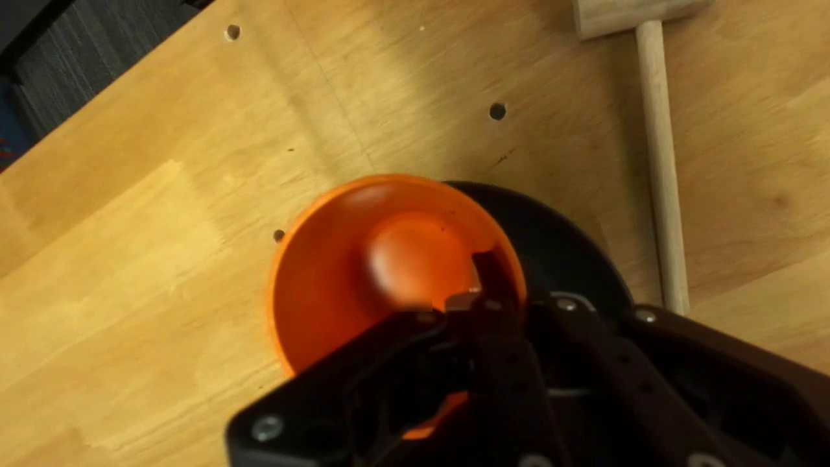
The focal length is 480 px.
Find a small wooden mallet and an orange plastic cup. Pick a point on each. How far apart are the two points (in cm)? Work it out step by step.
Small wooden mallet: pixel (598, 20), depth ≈ 22.9 cm
Orange plastic cup: pixel (381, 242), depth ≈ 20.5 cm
Difference across the image ≈ 14.8 cm
Depth difference = 22.9 − 20.5 = 2.4 cm
Total distance = √(difference across the image² + depth difference²) = √(14.8² + 2.4²) = 15.0 cm
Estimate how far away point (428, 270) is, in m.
0.206
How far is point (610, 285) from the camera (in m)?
0.230
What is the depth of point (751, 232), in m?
0.246
